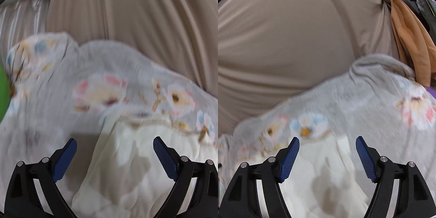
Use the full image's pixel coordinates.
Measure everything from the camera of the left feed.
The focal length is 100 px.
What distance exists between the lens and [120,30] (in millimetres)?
400

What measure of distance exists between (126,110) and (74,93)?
7.25 inches

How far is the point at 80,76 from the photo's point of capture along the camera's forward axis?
37.7 cm

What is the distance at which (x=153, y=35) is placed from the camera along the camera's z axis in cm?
35.2

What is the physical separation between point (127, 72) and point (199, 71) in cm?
40.3

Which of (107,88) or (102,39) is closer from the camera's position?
(107,88)

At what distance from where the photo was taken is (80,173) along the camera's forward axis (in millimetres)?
190

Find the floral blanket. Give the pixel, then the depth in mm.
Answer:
(97,90), 350 mm

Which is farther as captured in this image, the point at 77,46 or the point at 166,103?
the point at 77,46

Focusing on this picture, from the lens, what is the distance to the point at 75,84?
1.171 ft

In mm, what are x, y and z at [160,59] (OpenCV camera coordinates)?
(261, -255, 438)

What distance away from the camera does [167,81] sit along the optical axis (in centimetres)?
41.5

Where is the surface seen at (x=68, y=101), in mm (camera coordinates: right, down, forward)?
(-129, -23, 311)

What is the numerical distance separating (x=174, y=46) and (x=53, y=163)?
0.548m

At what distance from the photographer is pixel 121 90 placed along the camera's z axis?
0.362 meters

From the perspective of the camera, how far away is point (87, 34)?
0.461 meters

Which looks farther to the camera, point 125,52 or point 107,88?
point 125,52

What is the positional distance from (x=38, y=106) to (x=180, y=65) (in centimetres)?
64.3
